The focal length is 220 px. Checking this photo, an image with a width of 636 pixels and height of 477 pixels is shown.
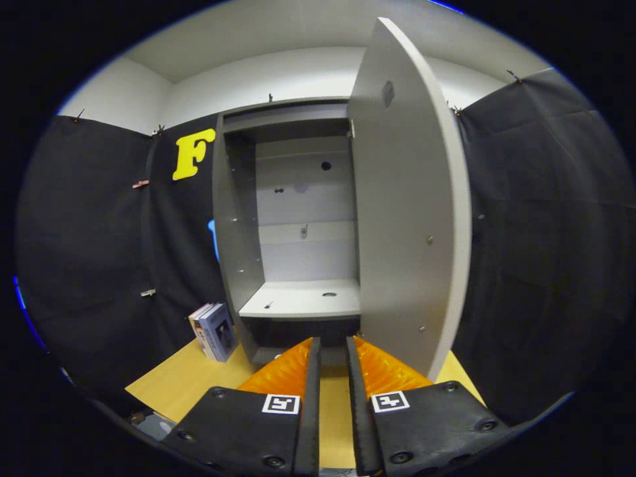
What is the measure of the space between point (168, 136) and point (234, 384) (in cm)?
136.5

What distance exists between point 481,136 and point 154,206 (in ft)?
5.427

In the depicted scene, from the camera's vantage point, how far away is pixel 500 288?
2.220 feet

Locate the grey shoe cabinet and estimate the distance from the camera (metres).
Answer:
(237, 218), 0.577 metres

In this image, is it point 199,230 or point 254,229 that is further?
point 199,230

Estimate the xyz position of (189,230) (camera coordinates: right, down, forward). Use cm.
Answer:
(-61.6, -5.1, 90.7)

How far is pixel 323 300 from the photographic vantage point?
582 millimetres

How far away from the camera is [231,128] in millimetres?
482

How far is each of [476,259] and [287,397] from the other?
1101 millimetres

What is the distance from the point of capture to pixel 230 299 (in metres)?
0.489

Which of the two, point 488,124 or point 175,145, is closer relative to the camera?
point 488,124

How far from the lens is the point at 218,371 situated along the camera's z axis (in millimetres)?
582

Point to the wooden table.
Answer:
(181,384)

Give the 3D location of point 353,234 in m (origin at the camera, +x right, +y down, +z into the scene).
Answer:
(0.124, -0.018, 0.755)

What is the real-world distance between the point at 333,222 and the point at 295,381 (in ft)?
2.276

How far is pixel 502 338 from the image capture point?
59.7 centimetres

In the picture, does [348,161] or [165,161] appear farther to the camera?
[165,161]

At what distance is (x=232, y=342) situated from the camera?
2.429ft

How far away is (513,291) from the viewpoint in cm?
60.0
